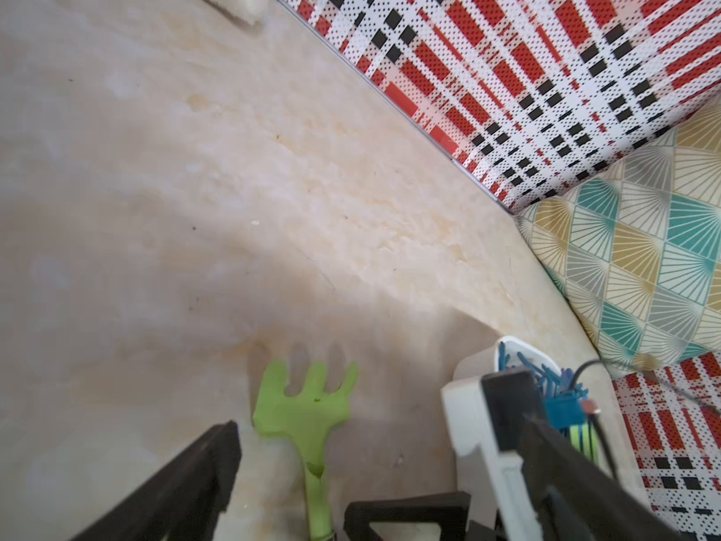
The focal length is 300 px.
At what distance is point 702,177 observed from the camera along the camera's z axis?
1.452ft

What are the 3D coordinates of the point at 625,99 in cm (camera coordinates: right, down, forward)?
(45.5, -27.4, 49.0)

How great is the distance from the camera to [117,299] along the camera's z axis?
7.27 inches

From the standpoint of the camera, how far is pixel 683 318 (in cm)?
49.8

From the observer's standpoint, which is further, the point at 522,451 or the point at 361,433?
the point at 361,433

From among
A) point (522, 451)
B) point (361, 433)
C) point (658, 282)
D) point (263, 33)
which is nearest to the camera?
point (522, 451)

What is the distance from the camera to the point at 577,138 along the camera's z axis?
0.56 metres

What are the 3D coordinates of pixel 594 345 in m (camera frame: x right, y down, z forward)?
(0.525, 0.157, 0.650)

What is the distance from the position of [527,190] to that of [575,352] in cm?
33.8

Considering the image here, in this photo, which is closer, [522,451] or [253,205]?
[522,451]

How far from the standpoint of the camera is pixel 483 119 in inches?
22.06

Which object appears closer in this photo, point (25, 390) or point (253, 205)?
point (25, 390)

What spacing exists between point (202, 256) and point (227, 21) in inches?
10.26

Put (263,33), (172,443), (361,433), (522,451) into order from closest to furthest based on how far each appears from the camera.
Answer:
1. (522,451)
2. (172,443)
3. (361,433)
4. (263,33)

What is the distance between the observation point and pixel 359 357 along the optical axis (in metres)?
0.27

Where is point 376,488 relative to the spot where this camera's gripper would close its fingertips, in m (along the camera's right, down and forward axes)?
(0.008, 0.107, 0.138)

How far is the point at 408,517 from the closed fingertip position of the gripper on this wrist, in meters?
0.14

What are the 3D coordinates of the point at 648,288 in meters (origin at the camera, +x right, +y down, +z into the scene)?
(0.516, 0.031, 0.512)

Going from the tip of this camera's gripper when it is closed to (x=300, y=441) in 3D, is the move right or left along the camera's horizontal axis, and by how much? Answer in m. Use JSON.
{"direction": "left", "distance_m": 0.046}

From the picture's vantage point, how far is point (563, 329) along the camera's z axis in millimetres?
584

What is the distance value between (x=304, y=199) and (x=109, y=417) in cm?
20.7

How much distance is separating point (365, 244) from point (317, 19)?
0.37 metres

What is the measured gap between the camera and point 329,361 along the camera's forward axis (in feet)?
0.82

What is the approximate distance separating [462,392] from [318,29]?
53.6 centimetres

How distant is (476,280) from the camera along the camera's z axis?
44.5cm

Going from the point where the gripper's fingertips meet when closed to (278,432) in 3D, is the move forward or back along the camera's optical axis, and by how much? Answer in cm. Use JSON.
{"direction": "forward", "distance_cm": 11.2}

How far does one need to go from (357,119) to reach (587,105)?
424 millimetres
